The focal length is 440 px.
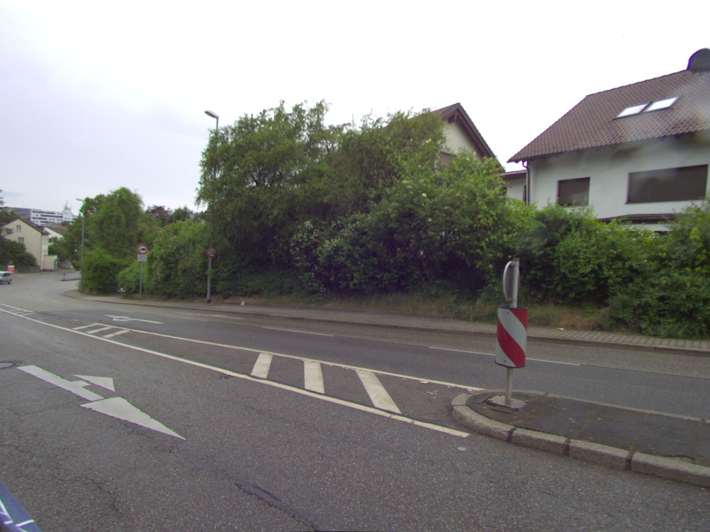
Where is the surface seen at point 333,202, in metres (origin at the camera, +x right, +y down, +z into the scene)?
(-0.90, -2.52, 17.99)

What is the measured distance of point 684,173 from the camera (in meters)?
18.8

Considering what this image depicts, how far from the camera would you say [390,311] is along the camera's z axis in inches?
655

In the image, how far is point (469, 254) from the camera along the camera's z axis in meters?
14.8

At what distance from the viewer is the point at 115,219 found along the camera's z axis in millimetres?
43932

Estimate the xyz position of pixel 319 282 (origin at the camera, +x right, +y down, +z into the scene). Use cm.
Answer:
(-159, 72, 1941)

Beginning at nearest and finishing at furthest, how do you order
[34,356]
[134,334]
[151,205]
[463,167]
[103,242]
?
[34,356]
[134,334]
[463,167]
[103,242]
[151,205]

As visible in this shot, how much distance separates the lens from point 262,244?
23298 millimetres

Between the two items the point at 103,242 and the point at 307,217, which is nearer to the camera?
the point at 307,217

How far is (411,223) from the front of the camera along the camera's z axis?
1602 centimetres

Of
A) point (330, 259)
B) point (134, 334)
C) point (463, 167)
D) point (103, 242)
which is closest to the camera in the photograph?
point (134, 334)

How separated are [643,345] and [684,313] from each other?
2.10 metres

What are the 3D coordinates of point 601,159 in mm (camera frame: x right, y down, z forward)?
(11606, -4889, 21310)

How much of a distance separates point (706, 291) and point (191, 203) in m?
20.8

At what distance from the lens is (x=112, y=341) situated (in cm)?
952

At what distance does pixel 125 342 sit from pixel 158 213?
171 feet

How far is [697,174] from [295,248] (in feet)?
55.4

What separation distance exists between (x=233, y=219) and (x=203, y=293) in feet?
23.1

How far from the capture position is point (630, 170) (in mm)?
20460

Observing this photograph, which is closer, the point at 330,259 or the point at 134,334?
the point at 134,334

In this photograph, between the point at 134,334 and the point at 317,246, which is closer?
the point at 134,334

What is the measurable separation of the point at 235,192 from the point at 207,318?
6.59 m

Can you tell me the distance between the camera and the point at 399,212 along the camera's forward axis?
1554 centimetres
